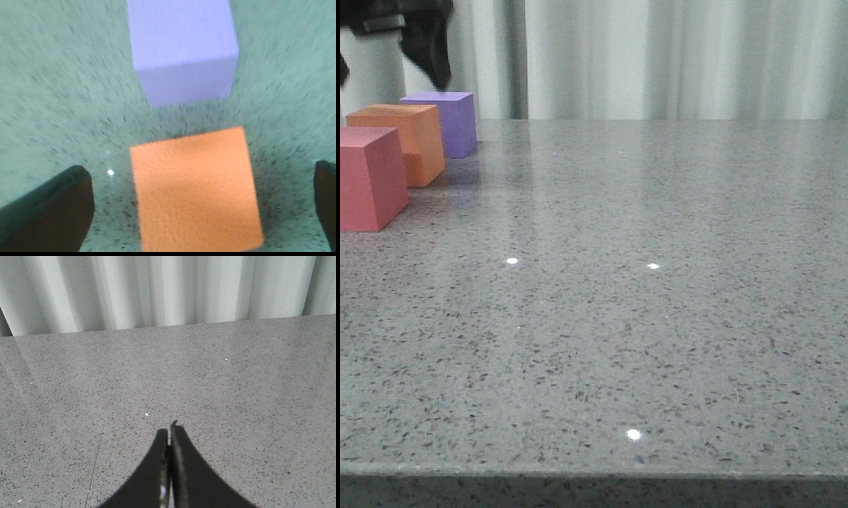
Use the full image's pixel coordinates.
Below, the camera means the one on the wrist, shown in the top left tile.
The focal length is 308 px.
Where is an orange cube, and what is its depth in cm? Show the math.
Position in the image: (195, 197)
Opposite edges: (138, 208), (255, 187)
Size in pixels = √((255 - 138)² + (208 - 187)²) = 119 px
True size ≈ 5.8 cm
Depth = focal length · true size / size in pixels = 308 · 5.8 / 119 = 15.0 cm
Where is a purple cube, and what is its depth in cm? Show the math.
Position in the image: (183, 36)
Opposite edges: (131, 43), (235, 31)
Size in pixels = √((235 - 131)² + (43 - 31)²) = 105 px
True size ≈ 6.2 cm
Depth = focal length · true size / size in pixels = 308 · 6.2 / 105 = 18.2 cm
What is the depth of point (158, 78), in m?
0.189
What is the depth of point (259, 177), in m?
0.215
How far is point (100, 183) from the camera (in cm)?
21.4
